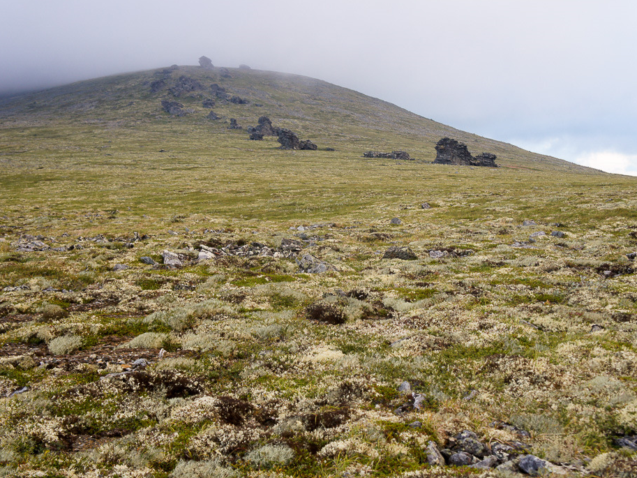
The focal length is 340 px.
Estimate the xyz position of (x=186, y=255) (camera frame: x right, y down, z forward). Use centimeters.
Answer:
(-1030, 132, 2680)

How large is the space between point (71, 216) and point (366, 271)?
46.3 m

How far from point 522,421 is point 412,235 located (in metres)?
29.2

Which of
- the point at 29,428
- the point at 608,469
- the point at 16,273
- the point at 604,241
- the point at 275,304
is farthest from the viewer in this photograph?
the point at 604,241

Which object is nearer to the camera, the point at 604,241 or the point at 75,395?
the point at 75,395

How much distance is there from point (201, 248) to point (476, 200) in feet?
152

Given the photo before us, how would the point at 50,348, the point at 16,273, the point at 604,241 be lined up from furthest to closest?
the point at 604,241 > the point at 16,273 > the point at 50,348

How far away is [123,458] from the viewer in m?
6.96

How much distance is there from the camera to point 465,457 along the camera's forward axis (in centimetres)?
691

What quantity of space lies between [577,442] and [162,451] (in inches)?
343

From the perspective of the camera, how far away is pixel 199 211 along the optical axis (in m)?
54.4

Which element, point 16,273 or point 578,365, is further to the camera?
point 16,273

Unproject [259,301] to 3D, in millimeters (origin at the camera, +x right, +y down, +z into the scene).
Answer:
(-3013, 3201, 17406)

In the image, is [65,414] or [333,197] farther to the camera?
[333,197]

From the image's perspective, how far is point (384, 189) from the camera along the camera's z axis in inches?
2898

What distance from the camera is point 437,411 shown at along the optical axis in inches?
335

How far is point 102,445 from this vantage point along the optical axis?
7.36m

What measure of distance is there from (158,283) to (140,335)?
7.87 metres

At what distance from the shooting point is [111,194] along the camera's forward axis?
7058 cm

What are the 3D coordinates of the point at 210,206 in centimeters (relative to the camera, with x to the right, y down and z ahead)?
(-1854, -560, 5892)

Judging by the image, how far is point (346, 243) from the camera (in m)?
33.2

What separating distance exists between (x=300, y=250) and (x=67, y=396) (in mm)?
21816

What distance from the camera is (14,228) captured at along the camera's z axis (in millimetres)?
39637
